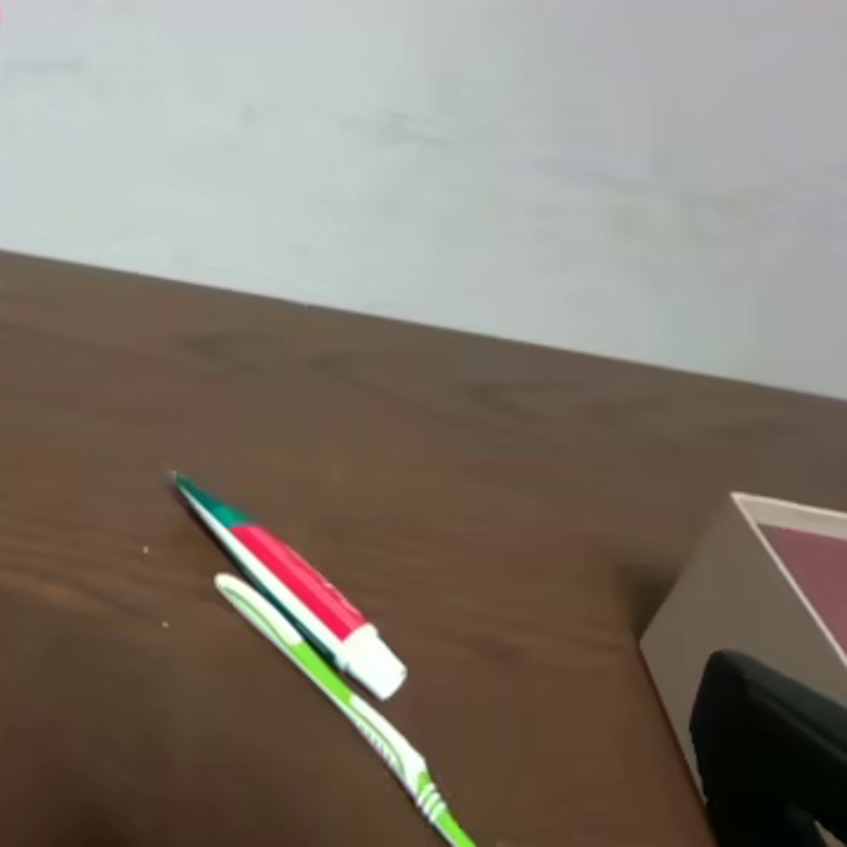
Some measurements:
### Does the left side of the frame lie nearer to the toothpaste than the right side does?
Yes

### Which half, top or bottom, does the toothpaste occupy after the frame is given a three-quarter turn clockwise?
Bottom

